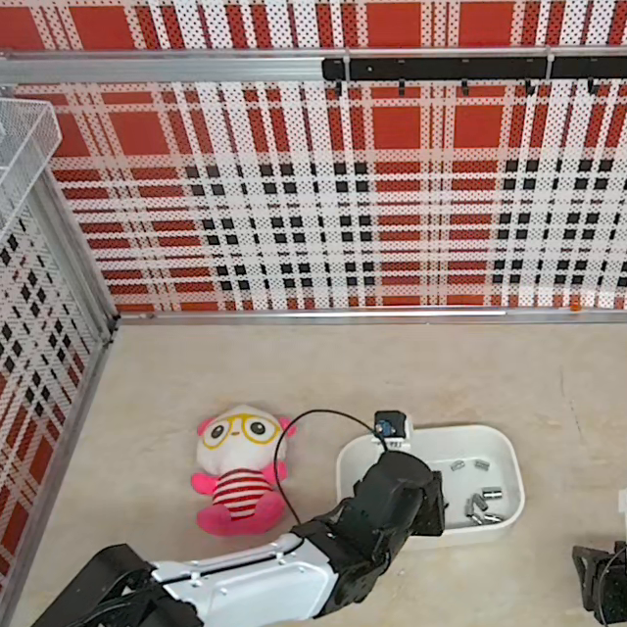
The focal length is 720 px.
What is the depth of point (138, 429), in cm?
109.3
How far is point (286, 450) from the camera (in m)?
1.016
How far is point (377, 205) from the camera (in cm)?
113.2
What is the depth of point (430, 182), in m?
1.096
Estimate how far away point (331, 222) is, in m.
1.152
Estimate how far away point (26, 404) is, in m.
1.045
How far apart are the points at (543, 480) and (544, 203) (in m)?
0.437
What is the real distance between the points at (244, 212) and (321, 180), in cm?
14.0
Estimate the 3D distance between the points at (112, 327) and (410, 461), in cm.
76.8
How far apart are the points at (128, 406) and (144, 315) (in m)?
0.215
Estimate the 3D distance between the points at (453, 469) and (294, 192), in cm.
48.7
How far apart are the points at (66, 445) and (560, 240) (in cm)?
86.3
